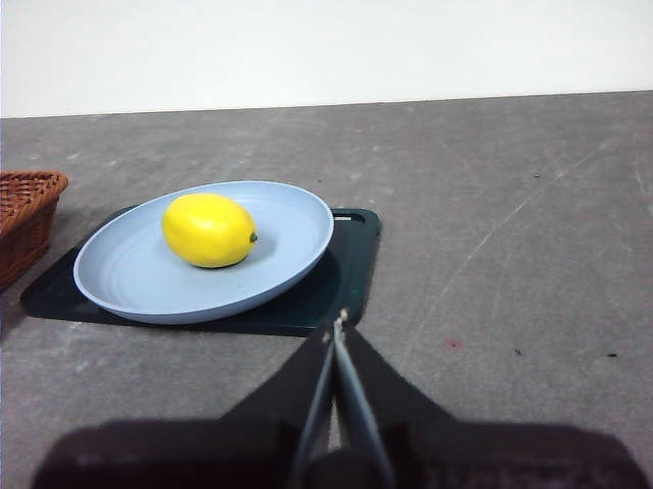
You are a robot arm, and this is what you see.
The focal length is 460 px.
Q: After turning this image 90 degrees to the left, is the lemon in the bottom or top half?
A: bottom
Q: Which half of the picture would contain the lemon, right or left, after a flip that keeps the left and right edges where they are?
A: left
